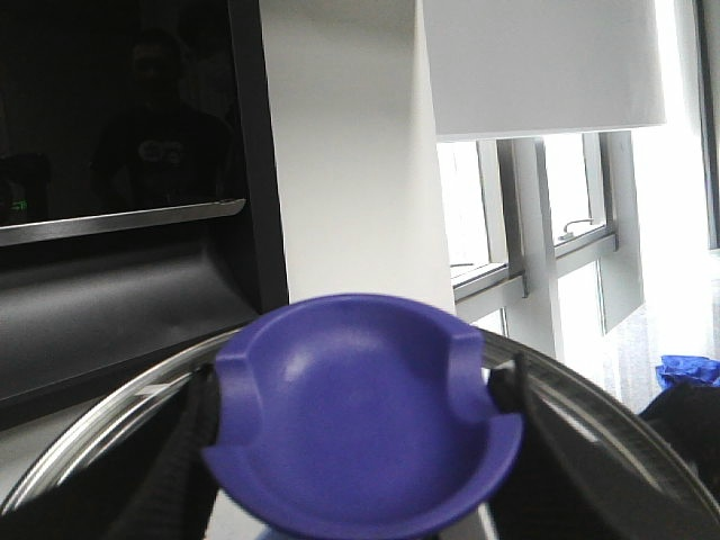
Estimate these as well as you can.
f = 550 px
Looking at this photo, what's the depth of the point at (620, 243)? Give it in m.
2.318 m
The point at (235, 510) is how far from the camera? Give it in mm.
153 mm
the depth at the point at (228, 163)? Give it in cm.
47.7 cm
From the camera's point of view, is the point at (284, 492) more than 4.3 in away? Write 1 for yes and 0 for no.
0
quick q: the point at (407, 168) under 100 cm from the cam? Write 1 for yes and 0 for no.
1
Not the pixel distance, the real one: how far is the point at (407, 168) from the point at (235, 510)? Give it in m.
0.627 m
